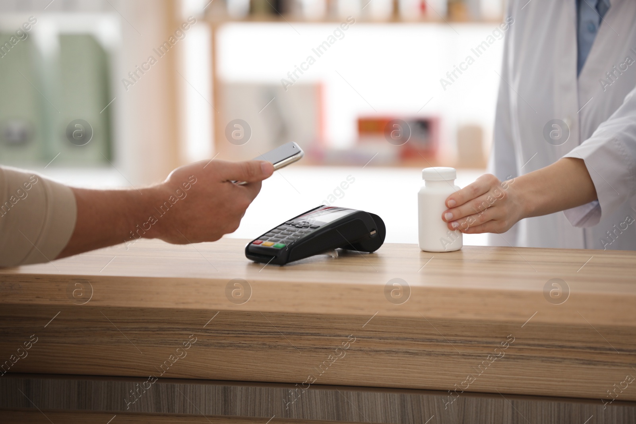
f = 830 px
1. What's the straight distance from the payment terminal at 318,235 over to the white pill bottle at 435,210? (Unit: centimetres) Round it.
16
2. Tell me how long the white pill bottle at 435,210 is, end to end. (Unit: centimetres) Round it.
11
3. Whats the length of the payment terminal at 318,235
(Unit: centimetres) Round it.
17
